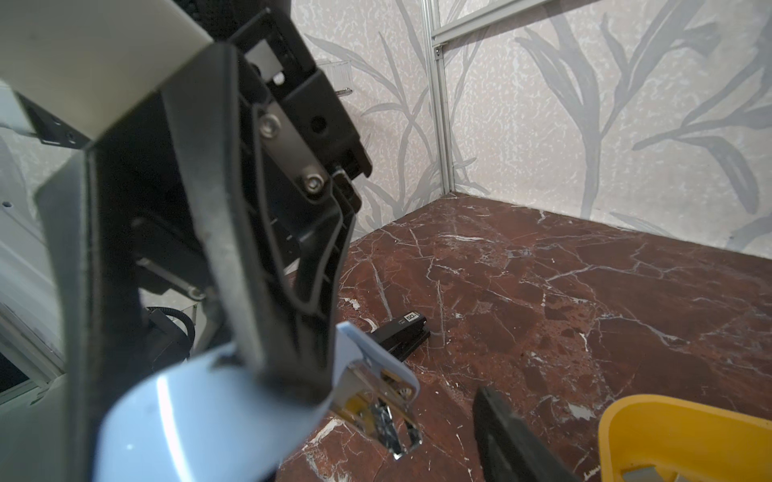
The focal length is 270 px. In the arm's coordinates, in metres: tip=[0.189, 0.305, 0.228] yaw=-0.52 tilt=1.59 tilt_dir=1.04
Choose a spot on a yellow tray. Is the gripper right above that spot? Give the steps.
Yellow tray: at (669, 421)
Spot straight below the gripper: (373, 398)
Error right in the picture ~ 0.196 m
Error up in the picture ~ 0.068 m (measured parallel to the ground, though from here the point appears below the landing spot)
Picture right, in the arm's axes = (cos(yaw), sin(yaw)) = (cos(-0.52), sin(-0.52)) = (0.868, -0.497)
Picture up, in the arm's axes = (-sin(yaw), cos(yaw)) = (0.497, 0.868)
Move = error right * picture right + error up * picture up = 0.196 * (0.868, -0.497) + 0.068 * (0.497, 0.868) = (0.204, -0.038) m
New position = tip + move = (0.189, 0.305) + (0.204, -0.038) = (0.393, 0.267) m
Distance to move = sqrt(0.204**2 + (-0.038)**2) = 0.208 m
Lined up (within 0.02 m)? 0.208 >= 0.02, so no
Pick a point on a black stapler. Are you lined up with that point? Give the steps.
Black stapler: at (403, 334)
Spot straight below the gripper: (373, 398)
Error right in the picture ~ -0.001 m
Error up in the picture ~ 0.219 m
Picture right, in the arm's axes = (cos(yaw), sin(yaw)) = (cos(-0.52), sin(-0.52)) = (0.868, -0.497)
Picture up, in the arm's axes = (-sin(yaw), cos(yaw)) = (0.497, 0.868)
Move = error right * picture right + error up * picture up = -0.001 * (0.868, -0.497) + 0.219 * (0.497, 0.868) = (0.108, 0.191) m
New position = tip + move = (0.189, 0.305) + (0.108, 0.191) = (0.297, 0.496) m
Distance to move = sqrt(0.108**2 + 0.191**2) = 0.219 m
Lined up (within 0.02 m)? 0.219 >= 0.02, so no
